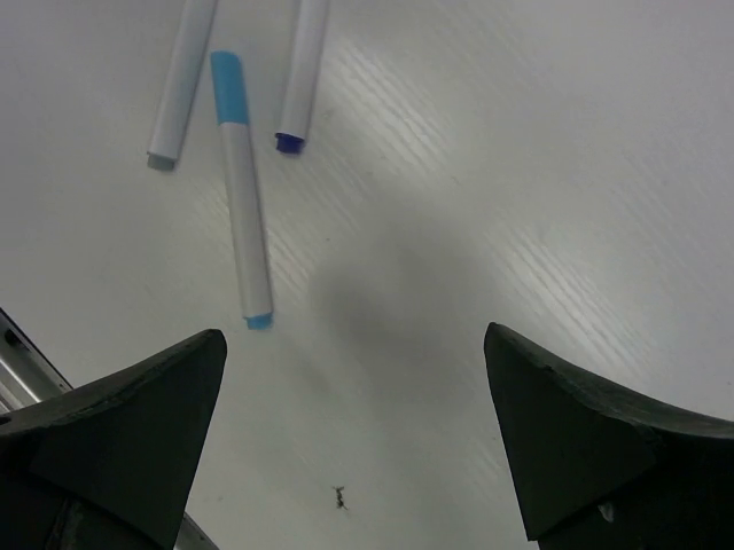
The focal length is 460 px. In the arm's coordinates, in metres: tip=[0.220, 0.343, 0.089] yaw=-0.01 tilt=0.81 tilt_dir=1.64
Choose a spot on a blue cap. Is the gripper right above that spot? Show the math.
Blue cap: at (231, 96)
Spot straight below the gripper: (369, 311)
Error right in the image ≈ -0.058 m
Error up in the image ≈ 0.095 m
Image right, in the arm's axes = (cos(yaw), sin(yaw)) = (cos(-0.01), sin(-0.01)) = (1.000, -0.010)
Image up, in the arm's axes = (-sin(yaw), cos(yaw)) = (0.010, 1.000)
Move = error right * image right + error up * image up = -0.058 * (1.000, -0.010) + 0.095 * (0.010, 1.000) = (-0.057, 0.096) m
Goal = tip + move = (0.220, 0.343) + (-0.057, 0.096) = (0.163, 0.439) m
Distance to move = sqrt((-0.057)^2 + 0.096^2) = 0.112 m
Lined up (within 0.02 m)? 0.112 >= 0.02, so no
